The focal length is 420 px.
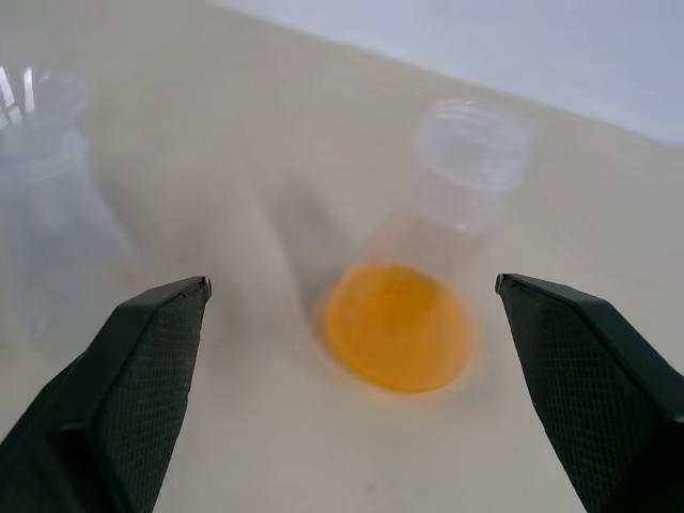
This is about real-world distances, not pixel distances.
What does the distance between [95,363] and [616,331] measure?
0.264 ft

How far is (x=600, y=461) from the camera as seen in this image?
0.065m

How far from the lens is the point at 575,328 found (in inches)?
2.79

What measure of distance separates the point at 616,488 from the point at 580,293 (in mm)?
32

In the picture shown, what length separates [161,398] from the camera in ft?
0.238

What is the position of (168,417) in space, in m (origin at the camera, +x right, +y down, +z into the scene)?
(-0.030, 0.029, 0.075)

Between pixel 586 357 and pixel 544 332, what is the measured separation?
0.013m

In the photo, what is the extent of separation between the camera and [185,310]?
8.7 cm

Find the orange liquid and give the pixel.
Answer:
[397, 326]

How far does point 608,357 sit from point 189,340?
3.02 inches

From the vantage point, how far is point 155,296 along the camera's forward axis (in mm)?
80

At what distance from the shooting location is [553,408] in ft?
0.254

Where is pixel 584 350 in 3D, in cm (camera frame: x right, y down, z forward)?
(4.1, 1.5, 6.9)

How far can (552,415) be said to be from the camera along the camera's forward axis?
7.8 centimetres

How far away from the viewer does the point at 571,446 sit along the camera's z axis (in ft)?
0.237
